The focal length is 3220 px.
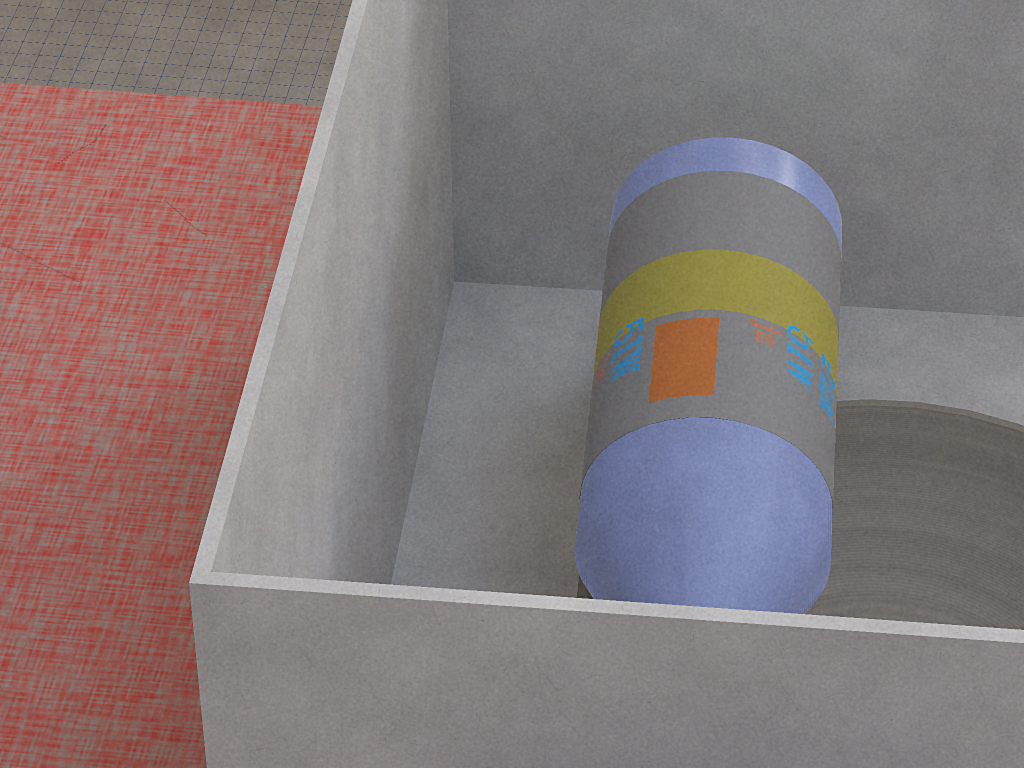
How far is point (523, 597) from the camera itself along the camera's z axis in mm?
701

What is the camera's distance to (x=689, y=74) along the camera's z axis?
3.545 feet

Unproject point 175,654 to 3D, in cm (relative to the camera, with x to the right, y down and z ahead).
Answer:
(-10.5, 8.4, 100.4)

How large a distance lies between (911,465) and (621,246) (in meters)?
0.141

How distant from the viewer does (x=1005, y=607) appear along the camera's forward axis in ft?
3.277

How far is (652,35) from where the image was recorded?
107.2 cm

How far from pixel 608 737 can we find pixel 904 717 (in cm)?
6.6

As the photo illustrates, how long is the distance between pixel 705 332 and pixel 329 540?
0.118 meters

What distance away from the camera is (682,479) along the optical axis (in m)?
0.845

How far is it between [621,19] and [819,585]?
27.3 cm

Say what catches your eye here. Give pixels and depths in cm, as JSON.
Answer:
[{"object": "bottle", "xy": [715, 384], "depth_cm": 86.8}]

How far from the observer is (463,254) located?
1.139 m

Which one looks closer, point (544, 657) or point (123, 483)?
point (544, 657)

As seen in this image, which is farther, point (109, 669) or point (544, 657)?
point (109, 669)

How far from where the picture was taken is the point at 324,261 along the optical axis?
842 mm

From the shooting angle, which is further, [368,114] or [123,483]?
[123,483]

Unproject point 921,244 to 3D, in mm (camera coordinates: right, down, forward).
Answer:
(142, -48, 1114)

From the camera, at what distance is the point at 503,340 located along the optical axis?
112.1 centimetres
